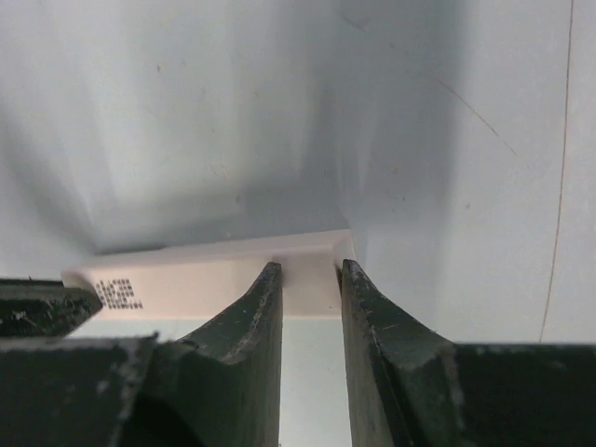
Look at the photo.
Camera distance of the surface at (22,254)? ~24.6 cm
depth check: the surface at (93,72) beyond the surface at (579,153)? yes
farther from camera: the surface at (5,410) than the surface at (15,196)? no
What's the distance from my viewpoint to the surface at (130,156)? ~18.9 cm
In this picture, how far from the camera is the surface at (42,291)? ~18.7 cm
Quick check: how far is the surface at (579,153) from the surface at (22,254)? ~28.5 cm
Estimate how far the surface at (130,156) lies from the surface at (5,410) in the physical scene. ~17.2 cm
